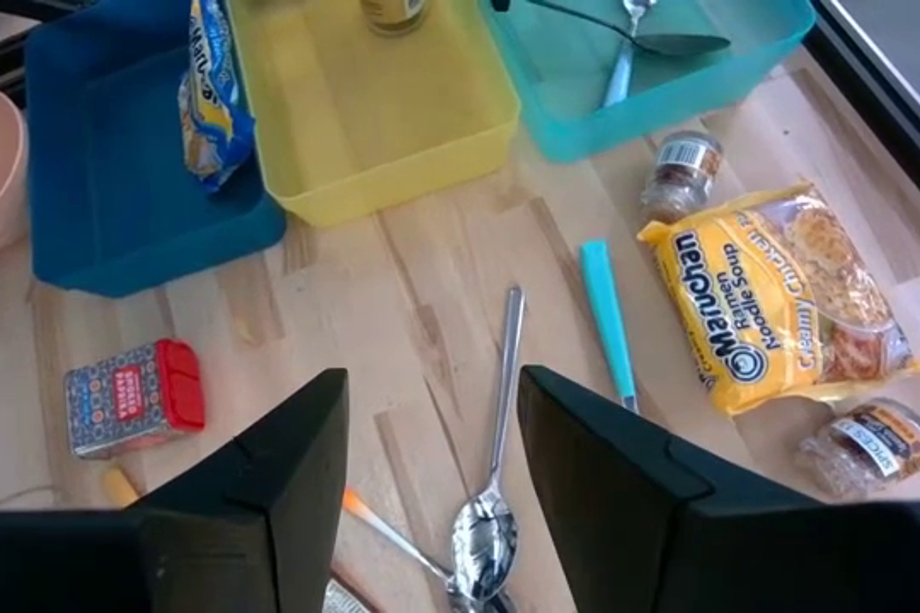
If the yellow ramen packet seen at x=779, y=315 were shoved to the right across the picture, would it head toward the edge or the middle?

the edge

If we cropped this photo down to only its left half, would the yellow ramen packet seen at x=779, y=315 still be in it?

no

